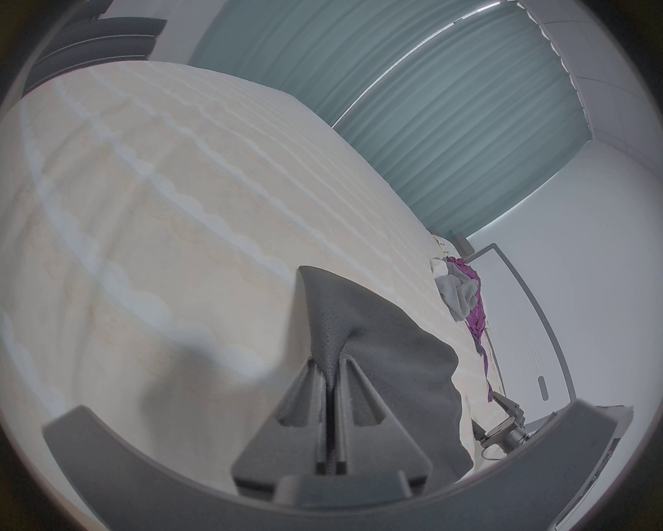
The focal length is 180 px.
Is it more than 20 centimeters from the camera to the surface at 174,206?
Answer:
No.
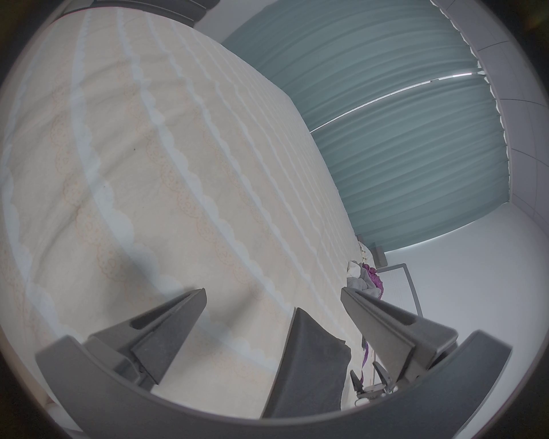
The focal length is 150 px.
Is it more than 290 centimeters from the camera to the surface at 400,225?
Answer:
No.
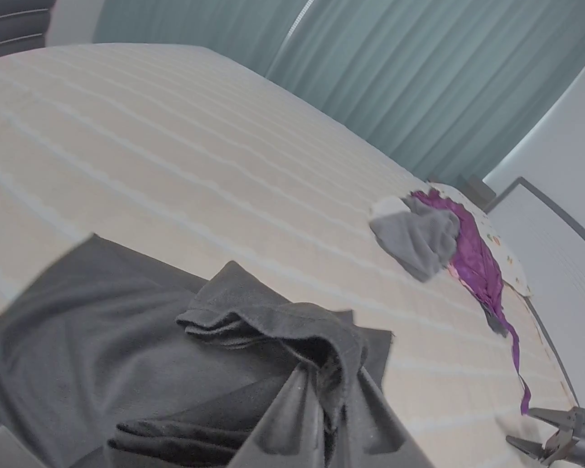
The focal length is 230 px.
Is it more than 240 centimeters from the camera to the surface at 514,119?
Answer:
No.
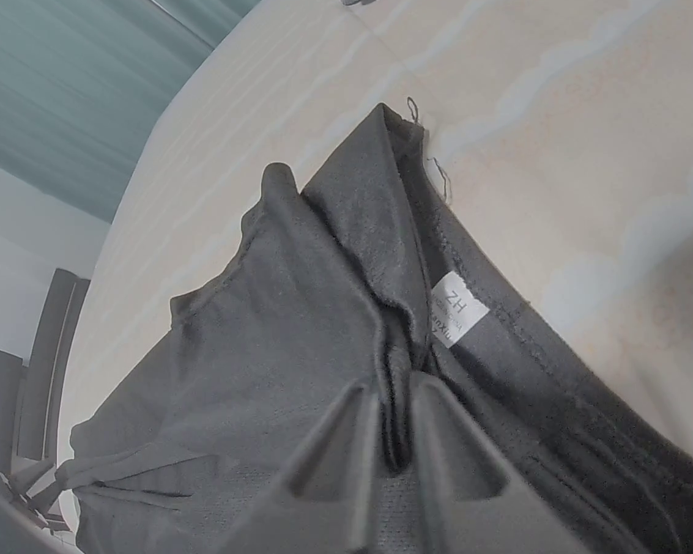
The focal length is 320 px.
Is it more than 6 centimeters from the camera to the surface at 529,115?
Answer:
Yes.
